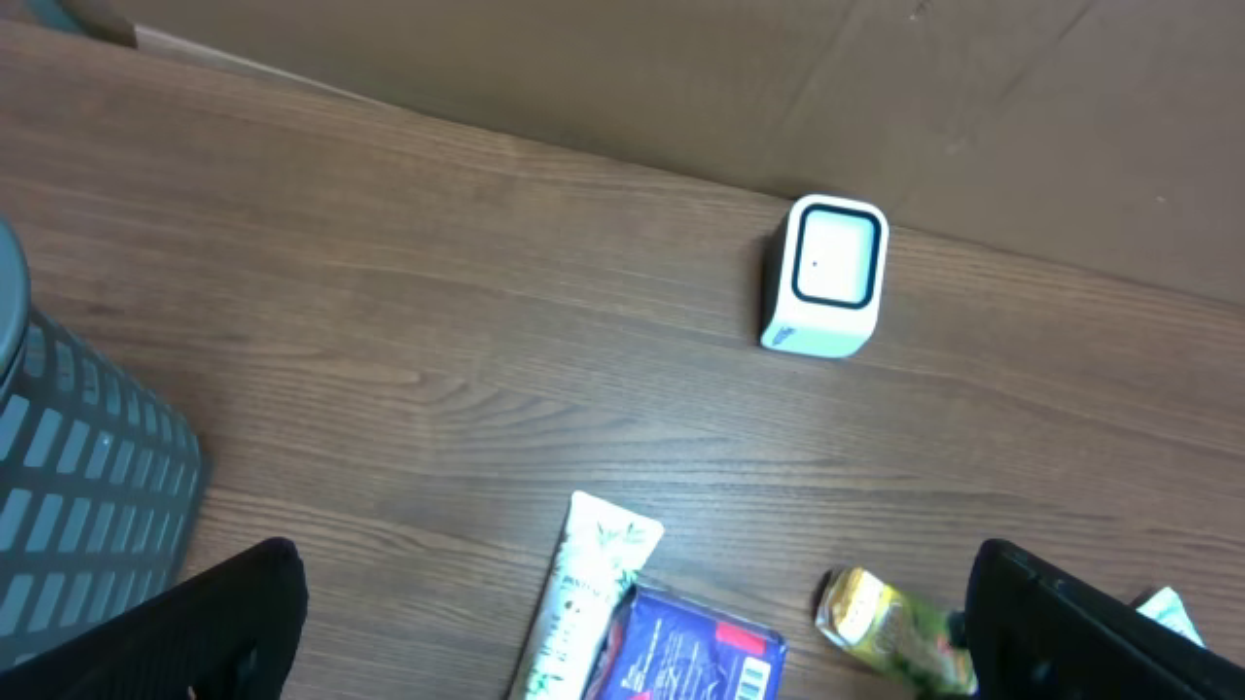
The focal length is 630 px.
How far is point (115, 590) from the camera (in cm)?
36.9
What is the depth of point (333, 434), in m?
0.509
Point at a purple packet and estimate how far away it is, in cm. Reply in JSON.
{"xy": [685, 652], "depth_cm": 43.7}
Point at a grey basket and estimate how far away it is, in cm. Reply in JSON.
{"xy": [102, 459], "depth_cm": 33.4}
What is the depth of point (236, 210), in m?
0.561
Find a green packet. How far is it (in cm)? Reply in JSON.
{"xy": [888, 629], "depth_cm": 49.1}
